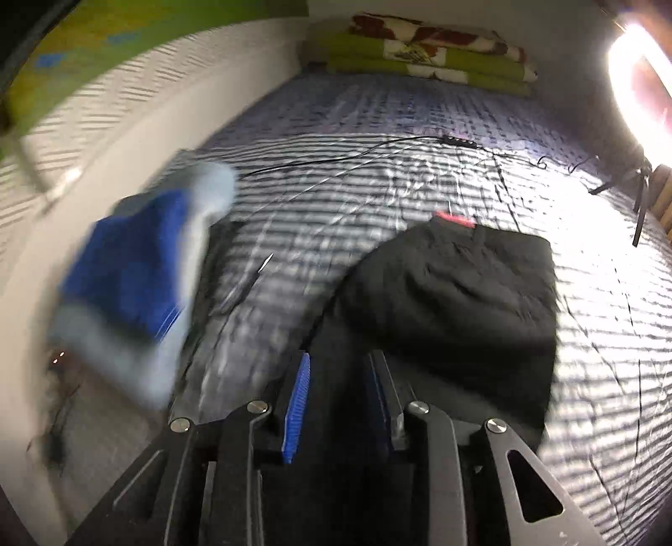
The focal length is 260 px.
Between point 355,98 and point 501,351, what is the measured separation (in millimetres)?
780

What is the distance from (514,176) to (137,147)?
0.78 meters

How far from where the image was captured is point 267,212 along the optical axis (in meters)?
0.39

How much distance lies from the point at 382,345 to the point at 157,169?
655mm

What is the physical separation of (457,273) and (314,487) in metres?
0.24

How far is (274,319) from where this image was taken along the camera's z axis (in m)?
0.29

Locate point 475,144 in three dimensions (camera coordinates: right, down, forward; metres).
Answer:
(0.286, -0.302, 0.424)

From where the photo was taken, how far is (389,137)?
1.544ft

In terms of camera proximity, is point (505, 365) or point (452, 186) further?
point (452, 186)

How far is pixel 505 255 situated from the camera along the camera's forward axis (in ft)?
0.83

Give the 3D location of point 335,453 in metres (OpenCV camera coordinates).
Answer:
(-0.002, 0.134, 0.181)

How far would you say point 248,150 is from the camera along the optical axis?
0.52m

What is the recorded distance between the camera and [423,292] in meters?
0.24

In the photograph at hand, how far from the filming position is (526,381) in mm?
177

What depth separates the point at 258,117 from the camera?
25.22 inches

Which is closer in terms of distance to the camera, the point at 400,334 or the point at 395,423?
the point at 395,423

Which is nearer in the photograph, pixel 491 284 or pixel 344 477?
pixel 344 477
